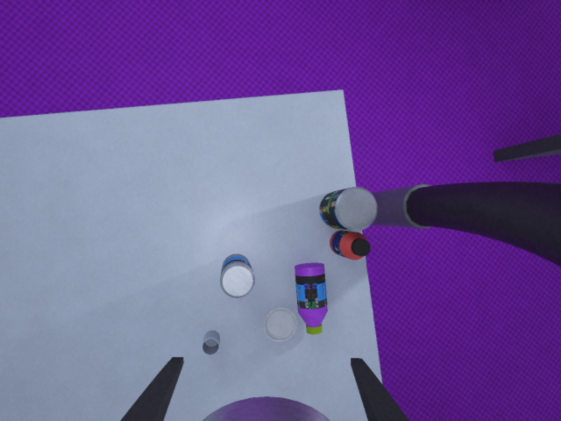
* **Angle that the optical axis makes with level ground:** 81°
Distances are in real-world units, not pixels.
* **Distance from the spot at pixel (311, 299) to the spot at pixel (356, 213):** 7 inches
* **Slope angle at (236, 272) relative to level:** 0°
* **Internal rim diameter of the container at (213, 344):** 1 inch
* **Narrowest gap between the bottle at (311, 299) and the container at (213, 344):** 6 inches
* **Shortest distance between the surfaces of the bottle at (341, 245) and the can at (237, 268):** 6 inches
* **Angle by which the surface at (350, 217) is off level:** 0°
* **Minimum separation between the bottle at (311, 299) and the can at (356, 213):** 3 inches
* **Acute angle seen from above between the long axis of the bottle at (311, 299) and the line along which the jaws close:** 85°
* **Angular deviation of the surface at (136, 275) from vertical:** 90°
